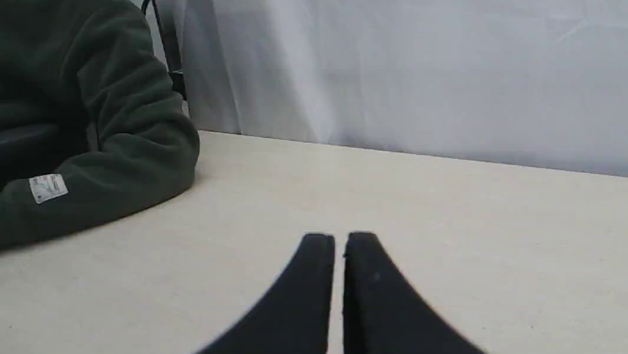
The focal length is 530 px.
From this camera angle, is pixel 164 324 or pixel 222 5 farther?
pixel 222 5

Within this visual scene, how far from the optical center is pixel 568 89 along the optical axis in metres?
0.647

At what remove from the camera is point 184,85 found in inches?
41.26

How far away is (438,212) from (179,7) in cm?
62.9

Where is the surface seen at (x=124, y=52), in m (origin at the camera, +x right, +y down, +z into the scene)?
(-0.252, -0.165, 0.706)

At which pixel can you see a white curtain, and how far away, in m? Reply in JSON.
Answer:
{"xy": [454, 56], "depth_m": 0.709}

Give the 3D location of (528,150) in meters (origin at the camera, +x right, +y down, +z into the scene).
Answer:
(0.292, -0.037, 0.711)

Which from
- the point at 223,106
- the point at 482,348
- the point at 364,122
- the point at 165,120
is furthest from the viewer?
the point at 223,106

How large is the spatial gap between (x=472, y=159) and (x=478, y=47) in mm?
164

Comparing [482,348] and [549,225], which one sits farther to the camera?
[549,225]

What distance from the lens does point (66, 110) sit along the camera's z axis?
752 millimetres

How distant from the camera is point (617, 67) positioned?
23.89 inches

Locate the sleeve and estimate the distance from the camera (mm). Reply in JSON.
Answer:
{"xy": [100, 133], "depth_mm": 715}

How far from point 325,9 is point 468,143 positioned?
29.2 centimetres

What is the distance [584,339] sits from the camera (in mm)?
396

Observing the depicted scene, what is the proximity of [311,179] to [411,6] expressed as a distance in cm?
27.7

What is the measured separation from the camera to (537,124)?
688 mm

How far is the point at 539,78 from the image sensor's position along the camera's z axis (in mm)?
661

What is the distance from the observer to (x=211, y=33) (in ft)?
3.081
